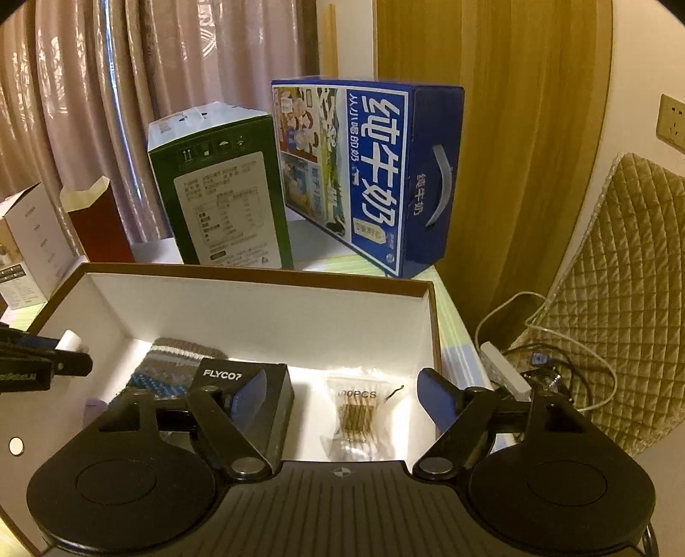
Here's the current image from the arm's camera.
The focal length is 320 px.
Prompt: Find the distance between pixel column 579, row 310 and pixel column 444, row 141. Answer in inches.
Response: 19.7 in

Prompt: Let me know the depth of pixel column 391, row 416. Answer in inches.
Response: 9.6 in

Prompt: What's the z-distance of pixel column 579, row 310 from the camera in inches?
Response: 21.2 in

